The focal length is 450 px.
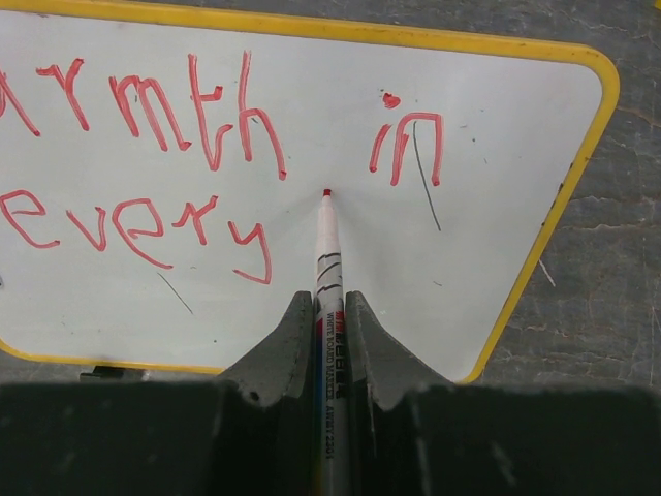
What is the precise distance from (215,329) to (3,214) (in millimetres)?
116

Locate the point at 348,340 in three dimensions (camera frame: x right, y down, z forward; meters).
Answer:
(0.004, 0.021, 0.099)

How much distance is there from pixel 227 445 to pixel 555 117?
17.0cm

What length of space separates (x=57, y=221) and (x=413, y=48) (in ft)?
0.58

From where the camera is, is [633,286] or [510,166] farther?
[633,286]

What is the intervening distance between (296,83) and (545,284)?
244 mm

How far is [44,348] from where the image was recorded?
27.6 cm

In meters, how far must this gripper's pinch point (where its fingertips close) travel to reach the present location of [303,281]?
0.08

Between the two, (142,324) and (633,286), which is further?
(633,286)

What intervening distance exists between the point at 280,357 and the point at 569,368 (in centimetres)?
28.9

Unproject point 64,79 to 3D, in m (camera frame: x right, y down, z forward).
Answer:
(-0.098, -0.062, 0.165)

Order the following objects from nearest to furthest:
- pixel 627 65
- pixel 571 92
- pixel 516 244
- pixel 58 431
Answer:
pixel 58 431 < pixel 571 92 < pixel 516 244 < pixel 627 65

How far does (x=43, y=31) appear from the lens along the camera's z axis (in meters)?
0.15

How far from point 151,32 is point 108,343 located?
18.9cm

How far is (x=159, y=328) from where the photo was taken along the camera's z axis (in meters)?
0.26

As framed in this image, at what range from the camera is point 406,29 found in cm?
14.8

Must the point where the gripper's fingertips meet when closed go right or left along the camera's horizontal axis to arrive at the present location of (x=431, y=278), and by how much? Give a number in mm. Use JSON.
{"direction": "right", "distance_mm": 48}

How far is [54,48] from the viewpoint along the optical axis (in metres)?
0.16

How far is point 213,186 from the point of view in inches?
7.52

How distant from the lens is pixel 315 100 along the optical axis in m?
0.16

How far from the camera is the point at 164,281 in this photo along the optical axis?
0.23 metres

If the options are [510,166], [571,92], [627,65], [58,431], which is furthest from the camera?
[627,65]

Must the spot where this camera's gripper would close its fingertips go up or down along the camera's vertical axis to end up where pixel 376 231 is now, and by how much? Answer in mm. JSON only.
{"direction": "up", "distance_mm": 25}

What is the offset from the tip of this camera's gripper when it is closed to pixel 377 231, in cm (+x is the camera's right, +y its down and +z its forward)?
(2.0, -2.5, 5.2)

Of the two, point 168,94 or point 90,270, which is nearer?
point 168,94

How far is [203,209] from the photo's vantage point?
0.654ft

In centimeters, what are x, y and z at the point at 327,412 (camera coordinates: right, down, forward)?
(0.0, 3.3, 9.0)
